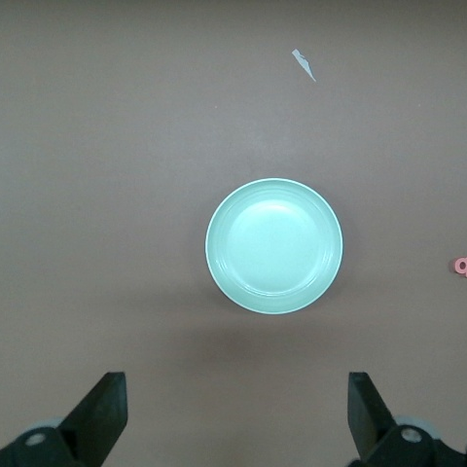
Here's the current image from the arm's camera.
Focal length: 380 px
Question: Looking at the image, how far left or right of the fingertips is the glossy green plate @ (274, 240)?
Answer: 2.9cm right

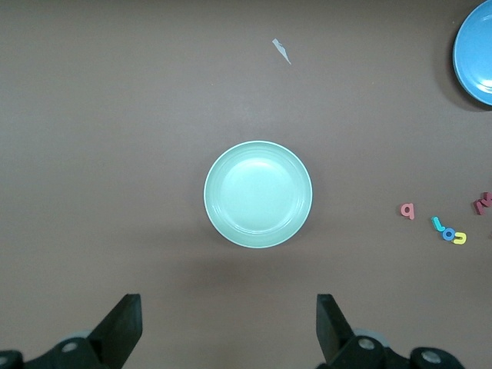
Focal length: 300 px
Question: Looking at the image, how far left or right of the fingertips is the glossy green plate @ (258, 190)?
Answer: 2.9cm right

